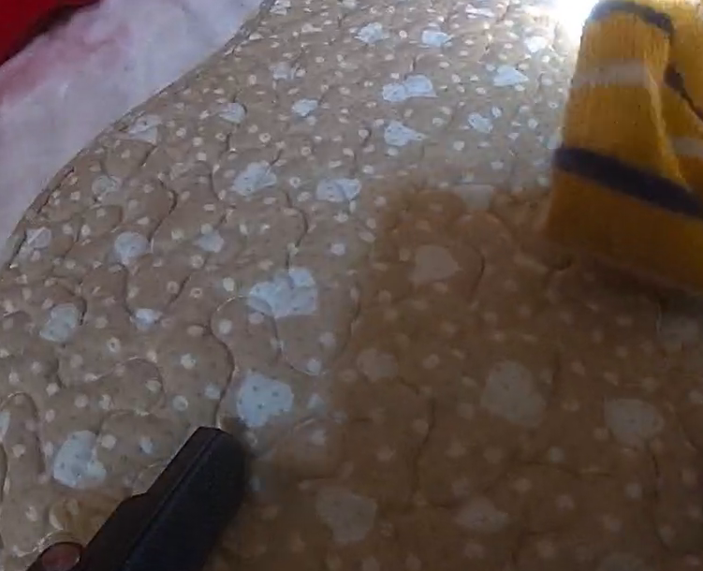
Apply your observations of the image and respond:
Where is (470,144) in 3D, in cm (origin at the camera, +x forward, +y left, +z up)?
(16.8, -3.5, 4.3)

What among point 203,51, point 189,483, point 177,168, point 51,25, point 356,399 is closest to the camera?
point 189,483

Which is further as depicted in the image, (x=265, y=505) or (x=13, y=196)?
(x=13, y=196)

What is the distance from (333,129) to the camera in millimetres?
178

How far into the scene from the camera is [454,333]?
12.4 centimetres

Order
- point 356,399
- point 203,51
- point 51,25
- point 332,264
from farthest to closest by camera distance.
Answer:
point 51,25 → point 203,51 → point 332,264 → point 356,399

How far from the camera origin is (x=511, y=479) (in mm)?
101

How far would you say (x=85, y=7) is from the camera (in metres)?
0.315

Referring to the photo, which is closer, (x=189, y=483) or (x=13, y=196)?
(x=189, y=483)

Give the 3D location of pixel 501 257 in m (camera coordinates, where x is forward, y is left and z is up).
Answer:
(0.137, -0.036, 0.007)

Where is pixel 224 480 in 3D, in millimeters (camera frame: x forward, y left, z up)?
(102, 25, -36)

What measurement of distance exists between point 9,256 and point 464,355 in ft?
0.461

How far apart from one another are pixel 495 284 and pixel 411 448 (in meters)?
0.046

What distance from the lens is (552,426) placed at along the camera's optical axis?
4.20 inches

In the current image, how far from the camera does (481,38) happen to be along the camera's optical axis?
207 mm

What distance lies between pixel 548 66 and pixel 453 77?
37mm

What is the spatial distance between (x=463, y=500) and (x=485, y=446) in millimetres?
12

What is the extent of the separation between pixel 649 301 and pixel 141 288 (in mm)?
127

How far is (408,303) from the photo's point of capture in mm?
131

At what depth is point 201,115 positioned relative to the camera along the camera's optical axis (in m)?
0.192

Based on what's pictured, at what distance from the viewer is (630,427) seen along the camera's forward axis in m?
0.104

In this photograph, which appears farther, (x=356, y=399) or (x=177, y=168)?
(x=177, y=168)

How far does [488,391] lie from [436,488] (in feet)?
0.077
